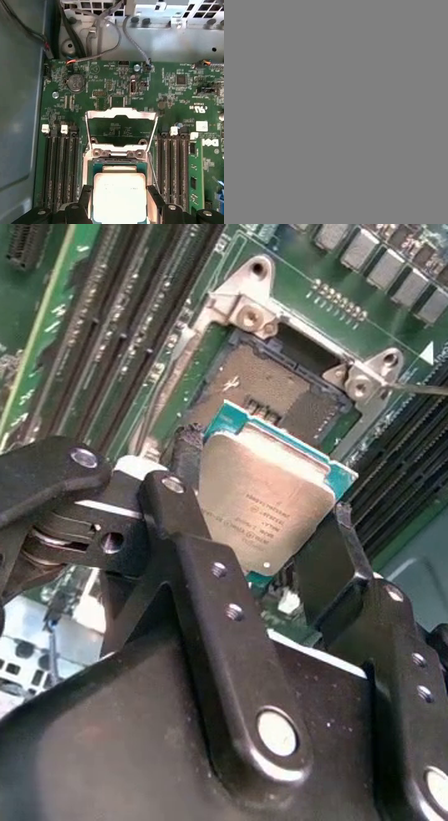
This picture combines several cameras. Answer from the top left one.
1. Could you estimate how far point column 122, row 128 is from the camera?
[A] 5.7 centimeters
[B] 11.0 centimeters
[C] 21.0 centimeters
C
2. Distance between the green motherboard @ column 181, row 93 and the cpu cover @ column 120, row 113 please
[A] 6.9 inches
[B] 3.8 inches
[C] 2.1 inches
B
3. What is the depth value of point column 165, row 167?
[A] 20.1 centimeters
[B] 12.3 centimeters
A
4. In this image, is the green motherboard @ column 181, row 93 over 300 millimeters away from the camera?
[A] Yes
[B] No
B
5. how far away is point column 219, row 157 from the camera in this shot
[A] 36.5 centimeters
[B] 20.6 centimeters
B
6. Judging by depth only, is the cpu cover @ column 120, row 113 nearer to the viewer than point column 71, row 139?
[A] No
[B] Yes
B
